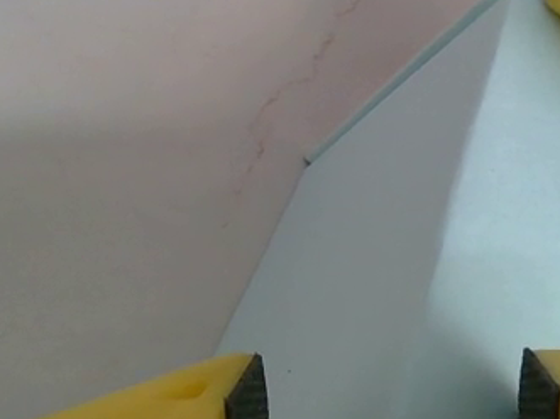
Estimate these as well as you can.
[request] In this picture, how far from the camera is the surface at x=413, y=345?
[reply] I'd say 3.9 in.
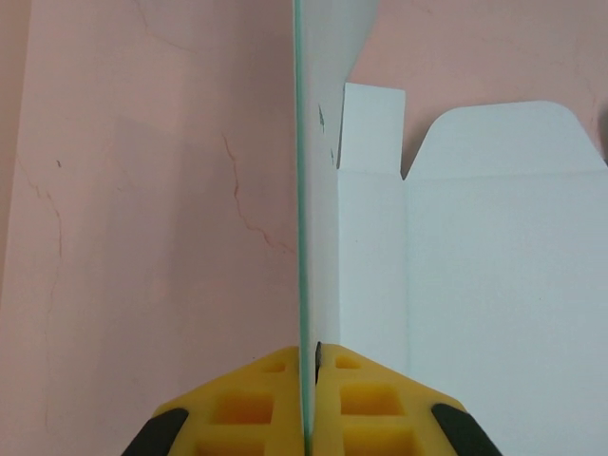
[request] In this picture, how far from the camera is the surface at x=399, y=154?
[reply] I'd say 8.3 in.
